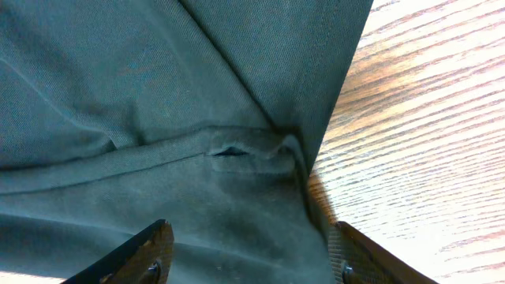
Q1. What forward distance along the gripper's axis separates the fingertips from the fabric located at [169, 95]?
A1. About 0.079 m

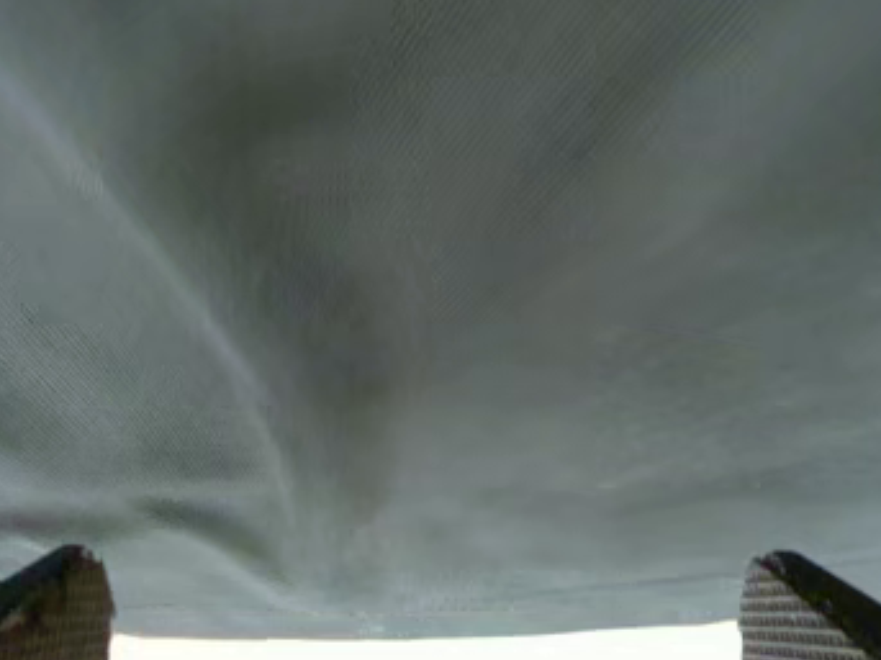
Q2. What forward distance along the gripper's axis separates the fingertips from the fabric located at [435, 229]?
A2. About 0.046 m

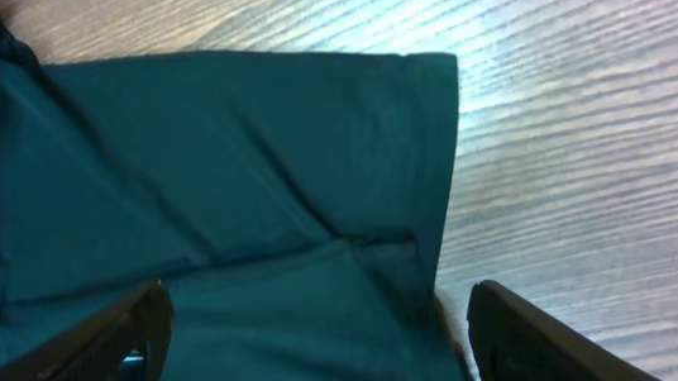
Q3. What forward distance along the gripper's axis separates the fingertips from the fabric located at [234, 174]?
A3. About 0.214 m

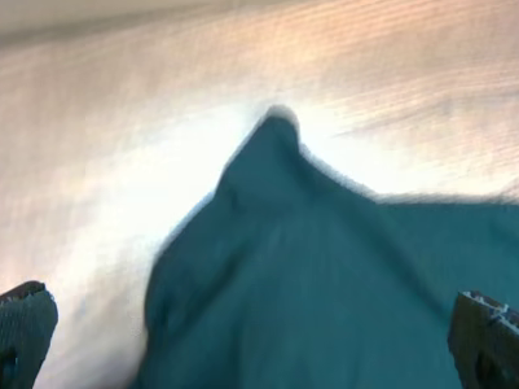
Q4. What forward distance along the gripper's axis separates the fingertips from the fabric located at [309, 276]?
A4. About 0.211 m

